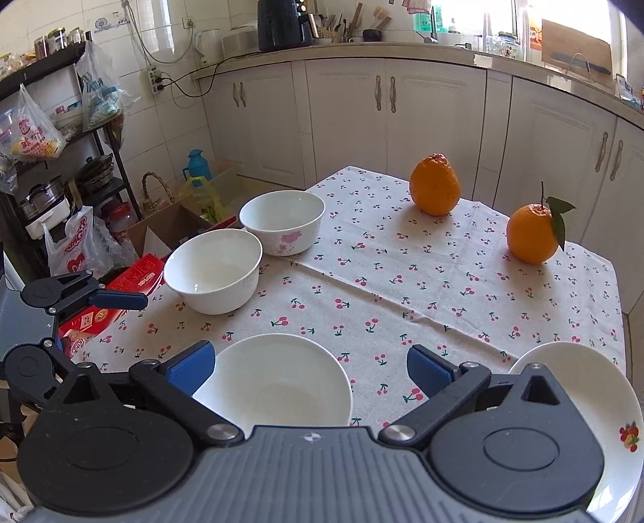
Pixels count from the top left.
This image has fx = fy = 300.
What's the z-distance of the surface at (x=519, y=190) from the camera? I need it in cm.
I'd say 82.6 cm.
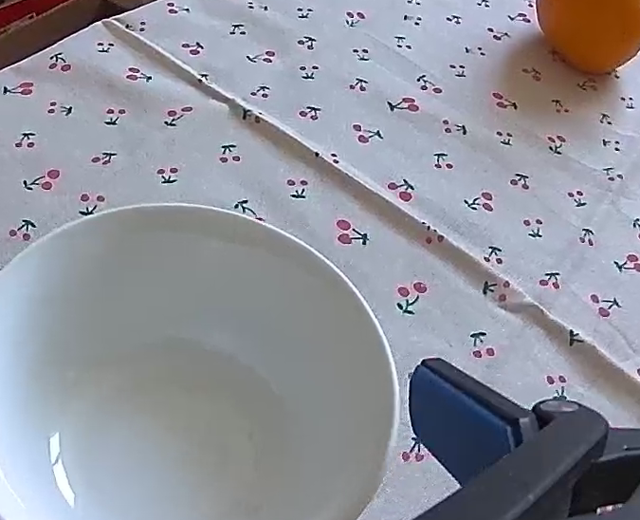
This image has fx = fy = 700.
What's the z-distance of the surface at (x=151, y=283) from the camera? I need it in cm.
I'd say 19.9 cm.
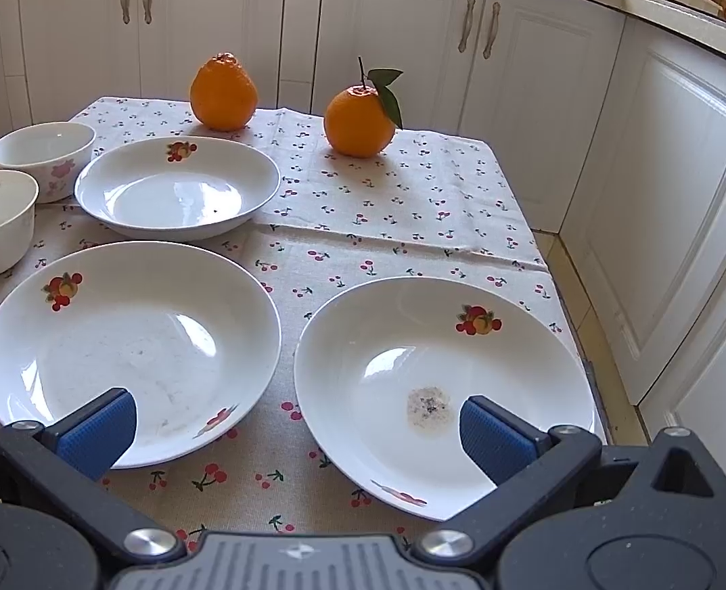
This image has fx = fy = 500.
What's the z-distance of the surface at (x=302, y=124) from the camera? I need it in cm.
I'd say 61.5 cm.
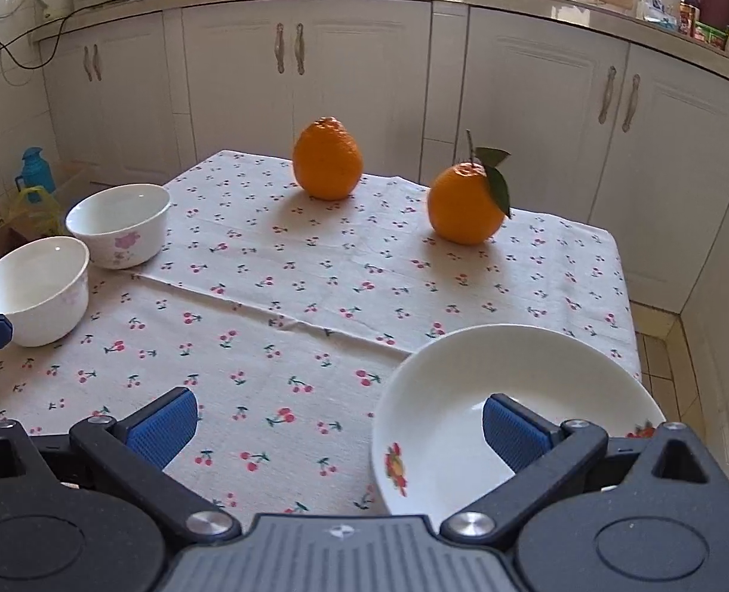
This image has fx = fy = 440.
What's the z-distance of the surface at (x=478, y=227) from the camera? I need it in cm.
I'd say 42.0 cm.
